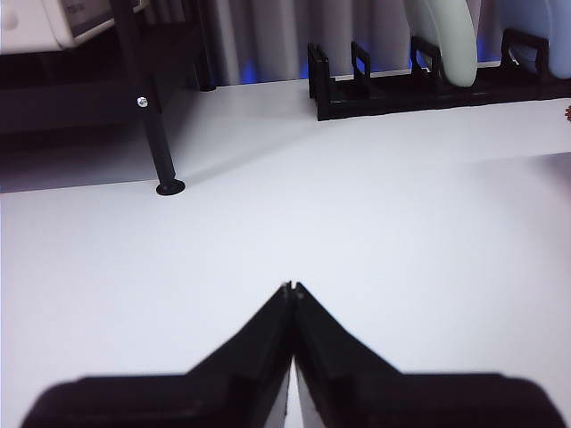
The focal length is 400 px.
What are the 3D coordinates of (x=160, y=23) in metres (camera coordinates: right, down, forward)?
(-0.213, -0.309, 0.658)

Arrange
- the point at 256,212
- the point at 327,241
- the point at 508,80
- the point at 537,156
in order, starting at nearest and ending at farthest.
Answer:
the point at 327,241 < the point at 256,212 < the point at 537,156 < the point at 508,80

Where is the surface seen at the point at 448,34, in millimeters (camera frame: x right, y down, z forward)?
(189, -219, 493)

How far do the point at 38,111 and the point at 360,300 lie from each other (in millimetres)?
304

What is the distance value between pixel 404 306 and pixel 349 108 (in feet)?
1.159

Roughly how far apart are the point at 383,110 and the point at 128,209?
355 mm

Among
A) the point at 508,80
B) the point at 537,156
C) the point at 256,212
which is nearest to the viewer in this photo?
the point at 256,212

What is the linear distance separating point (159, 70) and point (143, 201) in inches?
4.86

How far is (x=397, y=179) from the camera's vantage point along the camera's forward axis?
39.9 centimetres

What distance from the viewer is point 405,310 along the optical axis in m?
0.257

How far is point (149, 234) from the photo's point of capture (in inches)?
13.67

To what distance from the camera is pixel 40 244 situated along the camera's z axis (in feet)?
1.130

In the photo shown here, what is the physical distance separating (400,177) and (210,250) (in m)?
0.201

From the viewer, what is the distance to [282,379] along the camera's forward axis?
0.352ft

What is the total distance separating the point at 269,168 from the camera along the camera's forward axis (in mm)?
439

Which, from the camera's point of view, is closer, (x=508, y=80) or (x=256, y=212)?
(x=256, y=212)

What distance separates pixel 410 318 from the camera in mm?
251

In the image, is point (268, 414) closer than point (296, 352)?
Yes

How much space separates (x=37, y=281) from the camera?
30.3cm

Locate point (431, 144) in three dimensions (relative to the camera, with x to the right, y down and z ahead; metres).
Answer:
(0.158, -0.080, 0.463)

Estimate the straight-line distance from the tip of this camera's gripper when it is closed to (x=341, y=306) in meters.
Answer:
0.139

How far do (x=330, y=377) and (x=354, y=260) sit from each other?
0.230m

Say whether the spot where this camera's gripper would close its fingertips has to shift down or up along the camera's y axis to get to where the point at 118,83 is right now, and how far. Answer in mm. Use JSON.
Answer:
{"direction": "up", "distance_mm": 135}

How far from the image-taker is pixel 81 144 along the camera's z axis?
52.6 centimetres

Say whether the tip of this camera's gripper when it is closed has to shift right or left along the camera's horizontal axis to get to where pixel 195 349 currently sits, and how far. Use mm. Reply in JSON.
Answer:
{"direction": "left", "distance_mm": 57}

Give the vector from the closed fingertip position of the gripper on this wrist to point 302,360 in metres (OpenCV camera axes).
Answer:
(0.003, 0.009, -0.034)

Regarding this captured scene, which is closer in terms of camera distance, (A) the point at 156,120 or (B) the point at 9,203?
(A) the point at 156,120
